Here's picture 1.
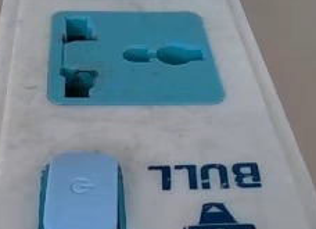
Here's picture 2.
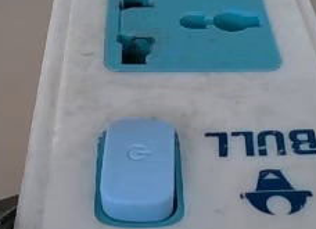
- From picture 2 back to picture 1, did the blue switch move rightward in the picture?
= no
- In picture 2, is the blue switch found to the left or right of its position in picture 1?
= right
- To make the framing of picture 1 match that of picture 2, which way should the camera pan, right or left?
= left
